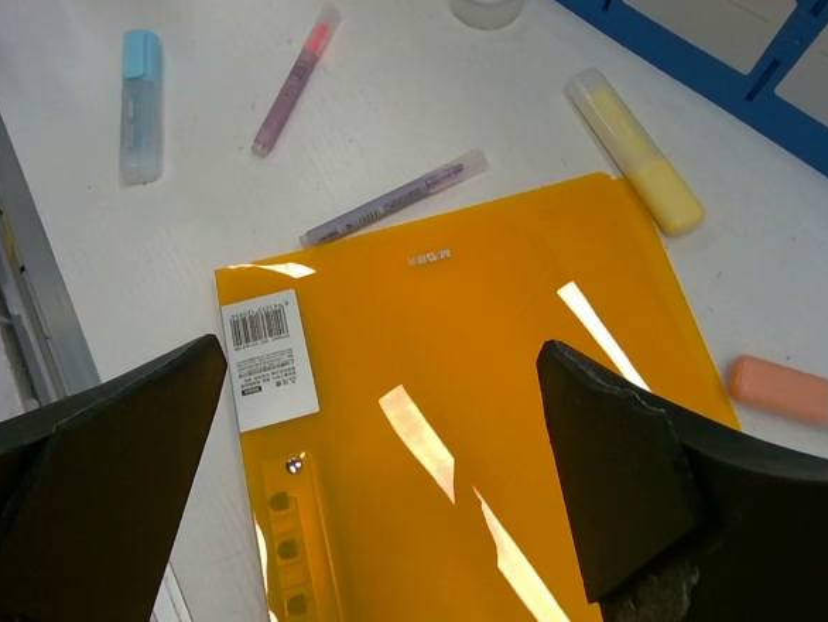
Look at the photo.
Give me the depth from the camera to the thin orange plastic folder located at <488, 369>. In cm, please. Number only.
29.1
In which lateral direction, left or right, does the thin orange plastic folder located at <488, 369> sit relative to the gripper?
right
